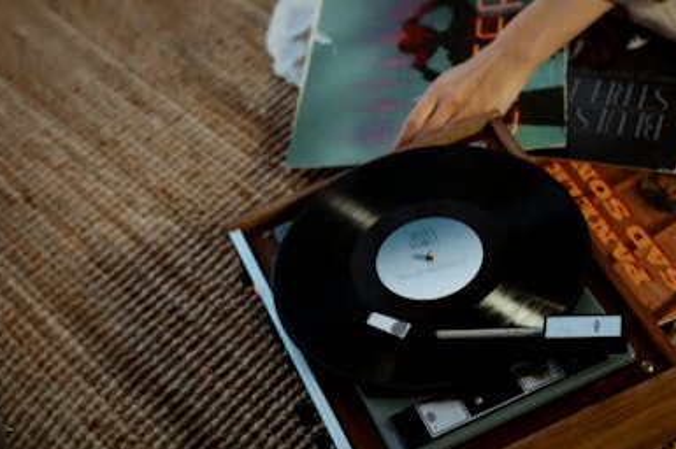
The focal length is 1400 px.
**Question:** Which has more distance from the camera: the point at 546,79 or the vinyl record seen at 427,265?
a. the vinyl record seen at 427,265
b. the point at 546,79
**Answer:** b

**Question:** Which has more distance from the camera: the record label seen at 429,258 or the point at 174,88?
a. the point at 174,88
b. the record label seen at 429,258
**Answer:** a

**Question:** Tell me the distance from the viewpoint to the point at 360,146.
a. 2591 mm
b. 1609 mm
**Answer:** b

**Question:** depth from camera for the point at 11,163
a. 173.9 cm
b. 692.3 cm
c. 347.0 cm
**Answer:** a

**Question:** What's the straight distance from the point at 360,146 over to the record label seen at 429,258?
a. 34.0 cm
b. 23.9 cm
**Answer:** a

